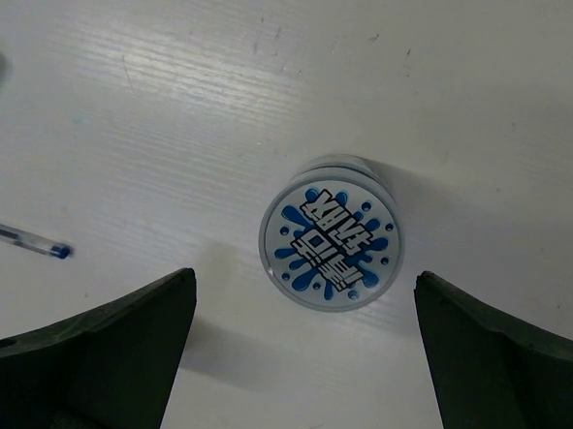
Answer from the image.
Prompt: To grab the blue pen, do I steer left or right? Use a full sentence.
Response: The lateral correction needed for the blue pen is to the left.

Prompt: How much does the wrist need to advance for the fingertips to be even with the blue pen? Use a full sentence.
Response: Only counting the approach direction, the blue pen is forward of the fingertip plane by 3.0 inches.

